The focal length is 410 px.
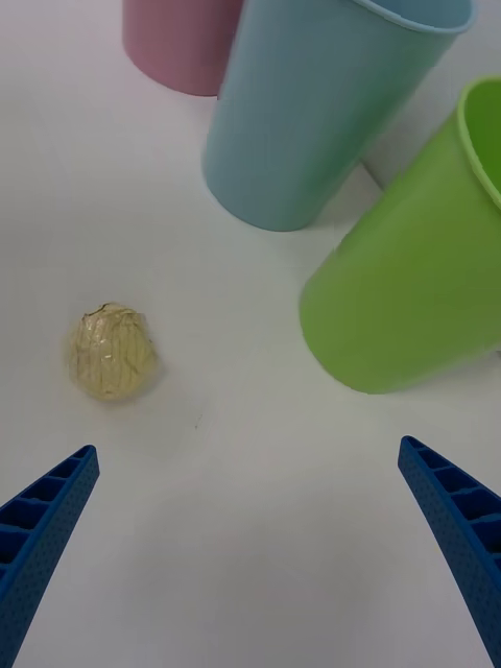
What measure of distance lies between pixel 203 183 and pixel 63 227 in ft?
0.498

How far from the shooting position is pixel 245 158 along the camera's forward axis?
372 millimetres

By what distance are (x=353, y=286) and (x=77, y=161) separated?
11.30 inches

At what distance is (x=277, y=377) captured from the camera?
1.234 ft

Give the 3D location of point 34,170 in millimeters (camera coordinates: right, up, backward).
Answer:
(-194, 153, -373)

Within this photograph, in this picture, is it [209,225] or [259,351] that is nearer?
[259,351]

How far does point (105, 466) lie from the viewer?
0.988 ft

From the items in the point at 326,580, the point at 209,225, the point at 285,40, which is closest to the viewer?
the point at 285,40

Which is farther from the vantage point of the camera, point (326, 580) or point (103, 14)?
point (103, 14)

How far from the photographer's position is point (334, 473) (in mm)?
358

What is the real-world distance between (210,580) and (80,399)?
165 millimetres

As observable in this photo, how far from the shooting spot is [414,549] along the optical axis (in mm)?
356

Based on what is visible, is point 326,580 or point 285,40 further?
point 326,580

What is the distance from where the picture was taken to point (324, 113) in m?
0.310

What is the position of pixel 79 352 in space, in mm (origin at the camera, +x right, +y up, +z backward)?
(-111, -10, -274)

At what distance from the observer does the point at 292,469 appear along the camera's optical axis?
34.8cm

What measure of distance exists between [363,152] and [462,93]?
134mm

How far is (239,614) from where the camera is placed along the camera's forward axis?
0.293 m

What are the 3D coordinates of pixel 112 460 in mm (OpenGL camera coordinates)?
(-100, -92, -304)

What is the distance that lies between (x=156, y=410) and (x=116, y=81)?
368 millimetres

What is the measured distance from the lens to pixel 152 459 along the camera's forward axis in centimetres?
31.4

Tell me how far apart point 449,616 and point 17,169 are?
21.40 inches

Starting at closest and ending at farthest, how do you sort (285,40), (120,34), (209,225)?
(285,40) → (209,225) → (120,34)
